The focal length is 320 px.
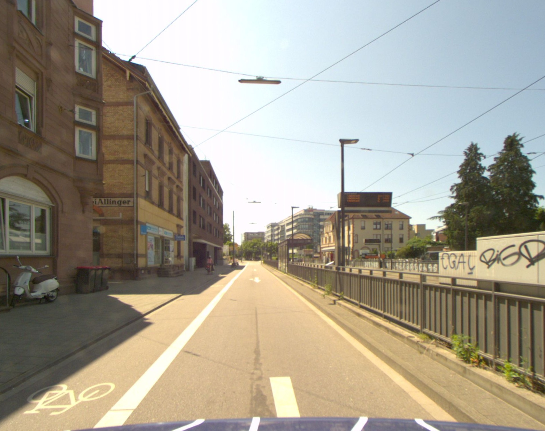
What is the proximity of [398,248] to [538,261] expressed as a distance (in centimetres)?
6981

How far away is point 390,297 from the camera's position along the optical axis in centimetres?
577

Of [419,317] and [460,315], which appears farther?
[419,317]

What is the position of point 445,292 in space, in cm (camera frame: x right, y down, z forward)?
(228, 103, 425)

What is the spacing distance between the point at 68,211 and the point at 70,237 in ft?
3.24

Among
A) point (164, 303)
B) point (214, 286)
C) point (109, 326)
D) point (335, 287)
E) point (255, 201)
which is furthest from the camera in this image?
point (255, 201)

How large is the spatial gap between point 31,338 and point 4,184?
5680mm

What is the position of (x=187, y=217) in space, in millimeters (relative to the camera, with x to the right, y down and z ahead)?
(-9584, 347, 35079)

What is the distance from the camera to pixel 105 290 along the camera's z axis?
13.1 meters

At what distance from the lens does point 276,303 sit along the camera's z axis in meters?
10.8

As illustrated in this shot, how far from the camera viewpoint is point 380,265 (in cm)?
3427

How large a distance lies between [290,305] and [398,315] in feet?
16.9

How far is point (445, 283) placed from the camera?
423cm

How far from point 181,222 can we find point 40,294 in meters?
22.6

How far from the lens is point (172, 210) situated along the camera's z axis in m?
28.4

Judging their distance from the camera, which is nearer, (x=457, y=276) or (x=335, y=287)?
(x=457, y=276)

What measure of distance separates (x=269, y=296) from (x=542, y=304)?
33.7 ft

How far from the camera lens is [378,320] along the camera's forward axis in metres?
6.61

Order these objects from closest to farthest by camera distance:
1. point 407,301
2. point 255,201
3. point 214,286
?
point 407,301, point 214,286, point 255,201

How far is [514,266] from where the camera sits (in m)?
3.14

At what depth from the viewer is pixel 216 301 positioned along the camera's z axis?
11455mm

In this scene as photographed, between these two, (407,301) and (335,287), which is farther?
(335,287)

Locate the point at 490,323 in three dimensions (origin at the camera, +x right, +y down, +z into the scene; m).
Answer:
(2.26, 1.13, 3.31)
